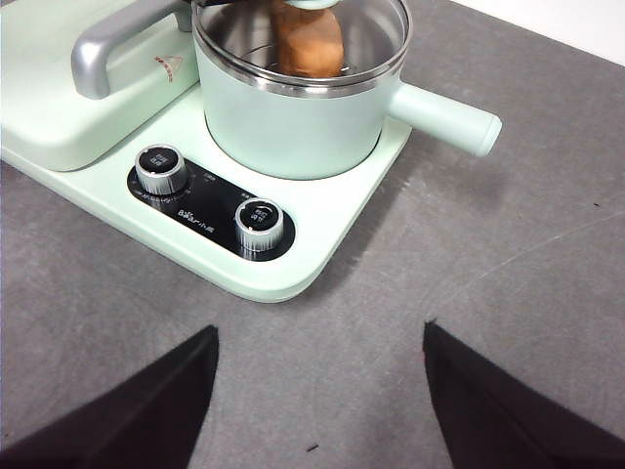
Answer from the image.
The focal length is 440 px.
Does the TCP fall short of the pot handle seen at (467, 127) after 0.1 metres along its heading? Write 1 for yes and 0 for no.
1
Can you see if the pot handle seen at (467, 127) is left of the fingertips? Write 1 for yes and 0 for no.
0
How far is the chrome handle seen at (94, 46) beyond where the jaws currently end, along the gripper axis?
8.7 inches
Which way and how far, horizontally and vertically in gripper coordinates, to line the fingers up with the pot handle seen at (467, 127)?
4.1 inches right; 1.1 inches up
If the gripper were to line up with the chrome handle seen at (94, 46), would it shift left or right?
Left
